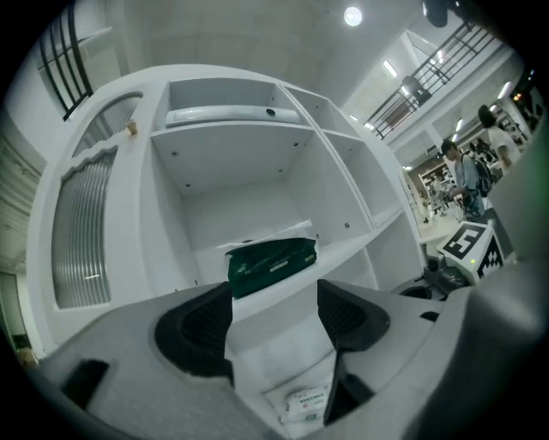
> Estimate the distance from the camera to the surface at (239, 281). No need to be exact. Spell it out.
One hundred seventy millimetres.
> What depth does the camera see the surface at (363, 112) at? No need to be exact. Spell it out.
Two thousand five hundred fifty-three millimetres.
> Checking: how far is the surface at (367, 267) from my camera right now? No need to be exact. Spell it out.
Five hundred thirty-six millimetres.
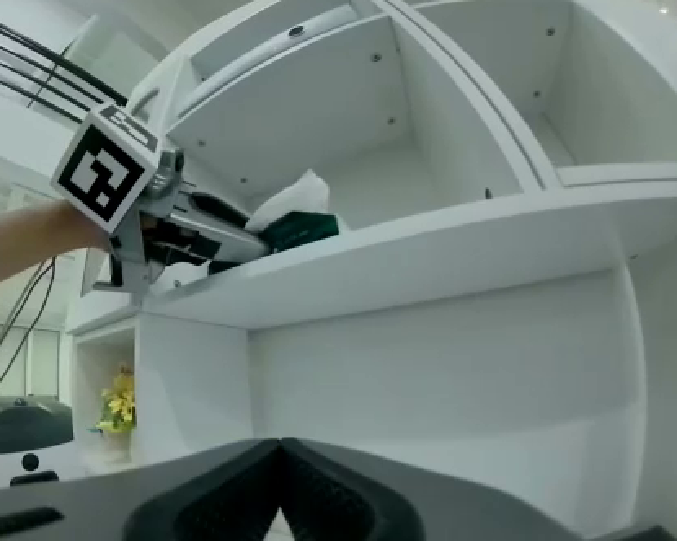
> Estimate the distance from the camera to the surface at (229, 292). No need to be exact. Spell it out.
Two hundred twenty-four millimetres.
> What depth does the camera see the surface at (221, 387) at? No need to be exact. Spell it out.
Three hundred twenty-eight millimetres.
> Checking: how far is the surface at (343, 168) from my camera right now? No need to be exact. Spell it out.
Five hundred four millimetres.
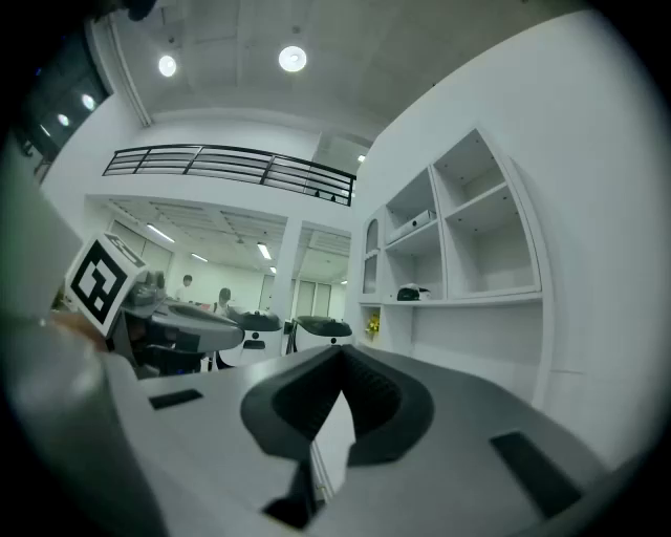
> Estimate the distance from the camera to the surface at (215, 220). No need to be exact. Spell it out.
Two thousand six hundred seventy-nine millimetres.
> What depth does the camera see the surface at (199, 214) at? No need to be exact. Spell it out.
Two thousand five hundred thirty-two millimetres.
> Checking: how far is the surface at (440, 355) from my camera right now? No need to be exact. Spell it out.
Six hundred forty-five millimetres.
